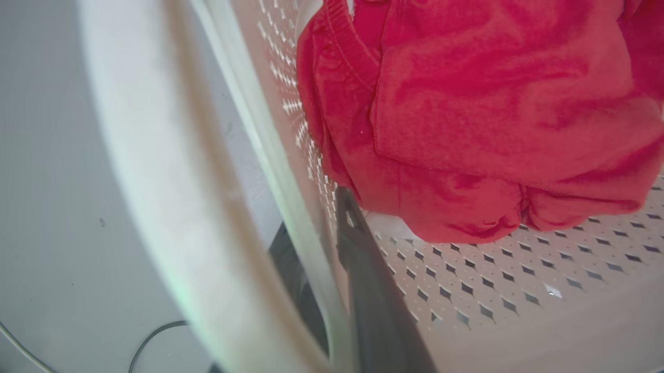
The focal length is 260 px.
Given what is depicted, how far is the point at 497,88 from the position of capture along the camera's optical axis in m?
0.149

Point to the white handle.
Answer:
(156,182)

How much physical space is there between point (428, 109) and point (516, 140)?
2.10 inches

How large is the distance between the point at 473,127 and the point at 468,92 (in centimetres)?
2.1

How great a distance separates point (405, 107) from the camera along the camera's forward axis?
0.152 m

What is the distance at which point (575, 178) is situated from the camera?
158 mm

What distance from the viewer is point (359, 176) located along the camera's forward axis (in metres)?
0.177

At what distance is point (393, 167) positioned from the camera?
0.564 ft

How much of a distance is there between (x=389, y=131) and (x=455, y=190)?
0.058 metres

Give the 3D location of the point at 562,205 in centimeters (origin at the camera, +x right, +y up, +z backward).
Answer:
(15.5, -1.9, -16.6)

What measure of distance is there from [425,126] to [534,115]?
6.2cm

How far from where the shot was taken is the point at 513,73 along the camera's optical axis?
5.84 inches

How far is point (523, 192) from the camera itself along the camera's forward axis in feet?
0.568

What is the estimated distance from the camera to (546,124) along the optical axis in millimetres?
143

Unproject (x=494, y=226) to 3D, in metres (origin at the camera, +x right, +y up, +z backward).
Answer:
(0.118, -0.036, -0.184)
